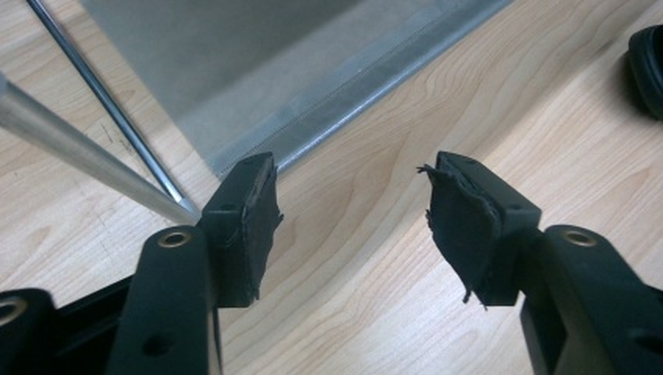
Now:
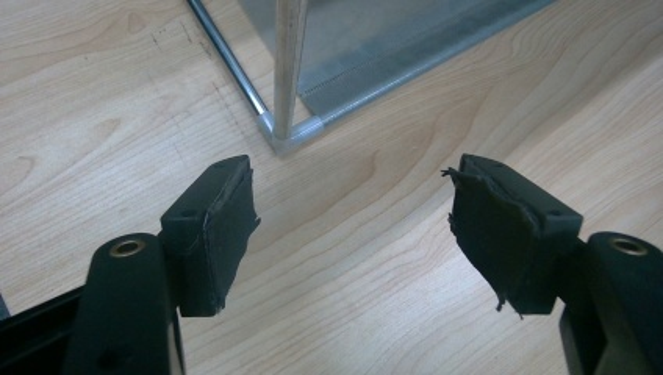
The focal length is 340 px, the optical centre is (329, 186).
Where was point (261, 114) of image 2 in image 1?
[179, 202]
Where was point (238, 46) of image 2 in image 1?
[155, 138]
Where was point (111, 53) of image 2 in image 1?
[39, 165]
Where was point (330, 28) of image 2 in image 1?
[242, 104]
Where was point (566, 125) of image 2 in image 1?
[491, 158]
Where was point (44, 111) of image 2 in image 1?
out of view
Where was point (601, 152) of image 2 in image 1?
[530, 179]
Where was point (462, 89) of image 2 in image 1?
[378, 140]
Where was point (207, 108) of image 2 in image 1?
[130, 203]
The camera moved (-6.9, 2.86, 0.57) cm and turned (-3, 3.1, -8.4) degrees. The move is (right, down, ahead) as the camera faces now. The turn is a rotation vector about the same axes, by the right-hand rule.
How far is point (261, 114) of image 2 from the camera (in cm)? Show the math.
Same point in image 1: (179, 202)
Lens distortion: small
Corrected for the turn = (179, 202) rotated by (3, -3.1, 8.4) degrees = (157, 160)
Disparity in x = 157 − 261 = -104 px
Pixels from centre = 157 − 329 = -172 px
Depth = (focal length × move right − pixels from centre × move ahead) ÷ disparity = (340 × (-6.9) − (-172) × 0.57) ÷ (-104) = (-2346 − (-98.04)) ÷ (-104) = -2247.96 ÷ (-104) = 21.6 cm
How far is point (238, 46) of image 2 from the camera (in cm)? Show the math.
Same point in image 1: (155, 138)
Lens distortion: small
Corrected for the turn = (155, 138) rotated by (3, -3.1, 8.4) degrees = (140, 91)
Disparity in x = 140 − 238 = -98 px
Pixels from centre = 140 − 329 = -189 px
Depth = (focal length × move right − pixels from centre × move ahead) ÷ disparity = (340 × (-6.9) − (-189) × 0.57) ÷ (-98) = (-2346 − (-107.73)) ÷ (-98) = -2238.27 ÷ (-98) = 22.8 cm
